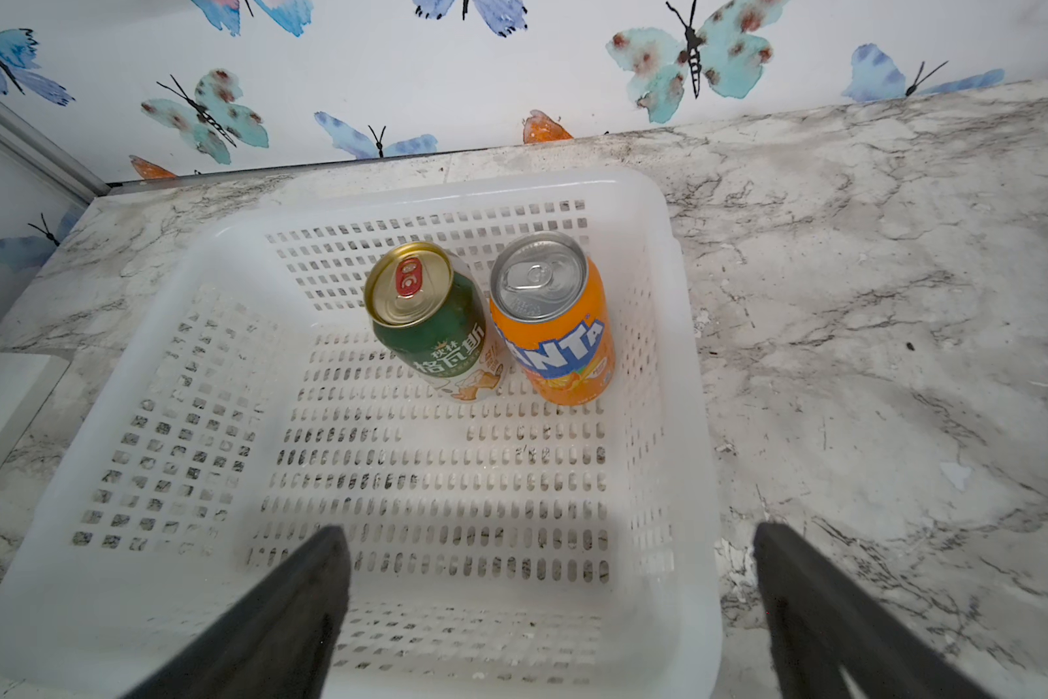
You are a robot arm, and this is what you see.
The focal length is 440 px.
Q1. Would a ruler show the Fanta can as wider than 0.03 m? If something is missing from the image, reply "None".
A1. yes

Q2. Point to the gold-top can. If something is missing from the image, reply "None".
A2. (426,322)

